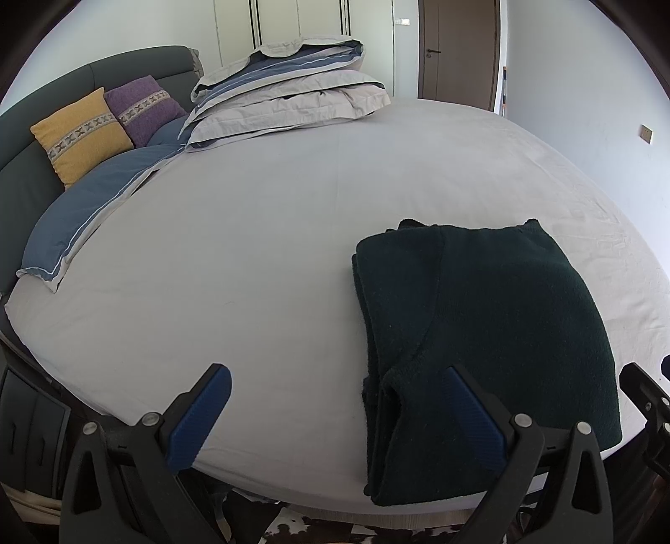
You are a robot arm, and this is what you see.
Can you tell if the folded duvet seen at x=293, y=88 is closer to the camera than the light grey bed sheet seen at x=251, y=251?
No.
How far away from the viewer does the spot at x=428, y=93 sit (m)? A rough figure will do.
2.04 m from the camera.
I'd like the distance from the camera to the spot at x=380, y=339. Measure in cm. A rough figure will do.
Its depth is about 18 cm.
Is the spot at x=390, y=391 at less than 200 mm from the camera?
Yes.
